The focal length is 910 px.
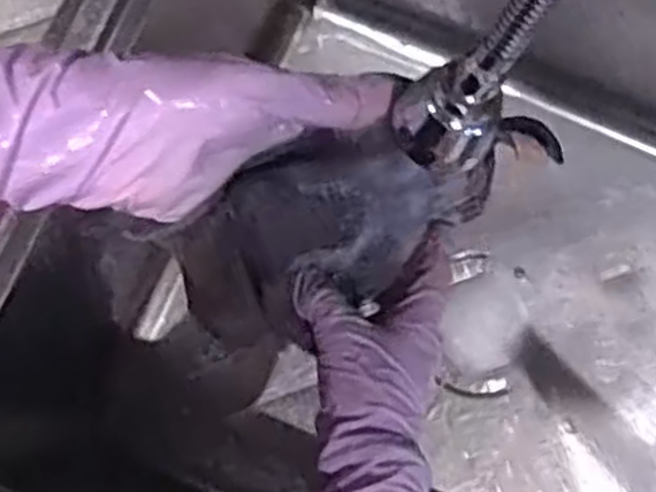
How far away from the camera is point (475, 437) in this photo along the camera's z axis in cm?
71.3

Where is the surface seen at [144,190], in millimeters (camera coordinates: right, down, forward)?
(-70, -22, 360)

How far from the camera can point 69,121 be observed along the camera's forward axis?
34.0 centimetres

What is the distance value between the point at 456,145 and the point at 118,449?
0.466 metres

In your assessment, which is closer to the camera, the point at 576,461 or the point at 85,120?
the point at 85,120

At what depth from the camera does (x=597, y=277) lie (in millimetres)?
729

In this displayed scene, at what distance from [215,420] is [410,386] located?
32.1 cm

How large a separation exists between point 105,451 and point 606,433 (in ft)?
1.287

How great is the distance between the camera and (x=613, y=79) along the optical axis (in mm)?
699

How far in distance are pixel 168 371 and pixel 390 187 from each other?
1.347 ft

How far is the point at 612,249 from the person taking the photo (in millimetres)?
731

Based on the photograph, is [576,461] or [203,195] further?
[576,461]

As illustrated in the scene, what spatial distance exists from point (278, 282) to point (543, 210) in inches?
15.29

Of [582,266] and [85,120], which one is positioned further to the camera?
[582,266]

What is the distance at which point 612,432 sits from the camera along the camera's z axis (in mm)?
702

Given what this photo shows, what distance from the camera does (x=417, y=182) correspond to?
393 mm

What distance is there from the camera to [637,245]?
72.8 cm

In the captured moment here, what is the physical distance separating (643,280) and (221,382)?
35.3 centimetres

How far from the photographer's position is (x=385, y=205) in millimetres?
391

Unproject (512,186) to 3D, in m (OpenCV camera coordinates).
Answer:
(0.157, -0.050, 0.754)

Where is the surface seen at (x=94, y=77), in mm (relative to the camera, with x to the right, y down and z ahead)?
(-84, -62, 341)
